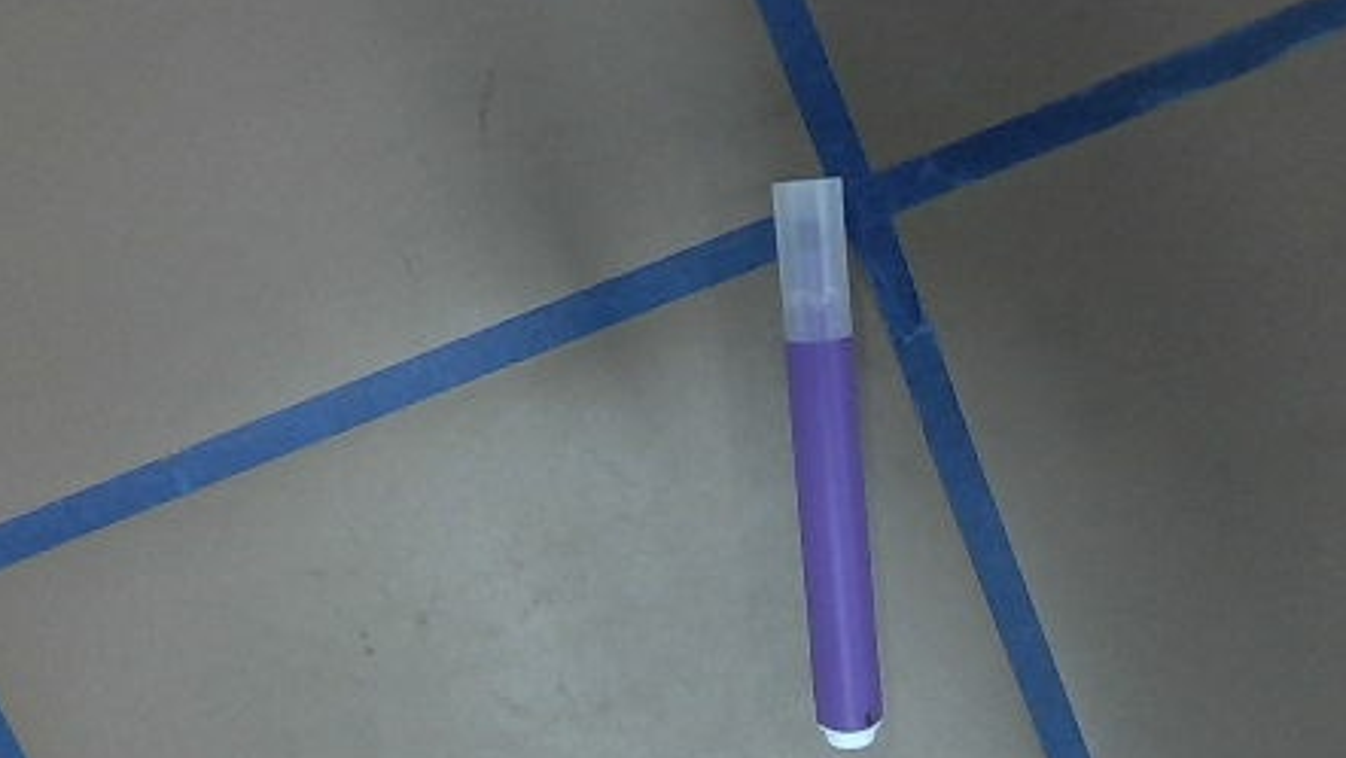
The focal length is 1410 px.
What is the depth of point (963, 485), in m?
0.332
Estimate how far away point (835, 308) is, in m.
0.314
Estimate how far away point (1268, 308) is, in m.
0.323
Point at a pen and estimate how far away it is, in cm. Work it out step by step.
Location: (823, 400)
Edges: (806, 180), (850, 747)
Size in the image = √((850 - 806)² + (747 - 180)²) = 569 px
Actual size ≈ 13.1 cm
Distance from the camera = focal length · actual size / size in the image = 1410 · 13.1 / 569 = 32.5 cm
